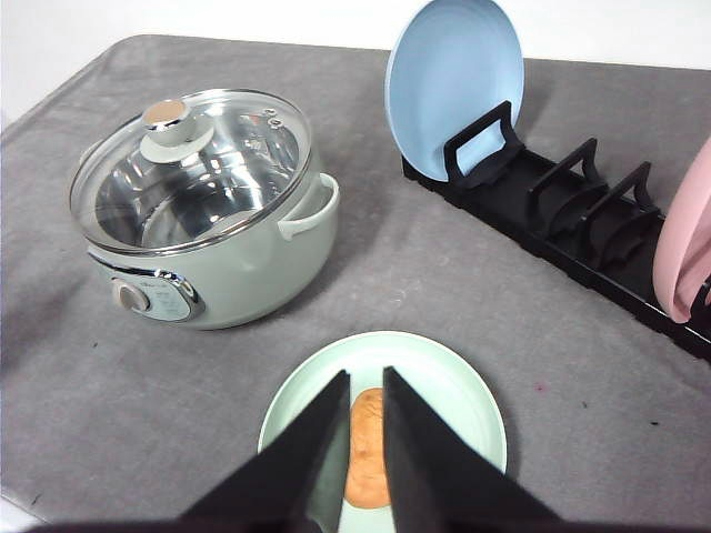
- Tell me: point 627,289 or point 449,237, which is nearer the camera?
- point 627,289
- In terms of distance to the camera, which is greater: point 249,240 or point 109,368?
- point 109,368
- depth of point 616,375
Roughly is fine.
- roughly 44 cm
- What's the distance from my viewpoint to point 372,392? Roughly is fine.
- roughly 41 cm
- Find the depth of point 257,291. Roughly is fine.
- roughly 48 cm
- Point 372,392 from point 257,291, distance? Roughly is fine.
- roughly 15 cm
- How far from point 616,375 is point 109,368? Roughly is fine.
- roughly 49 cm
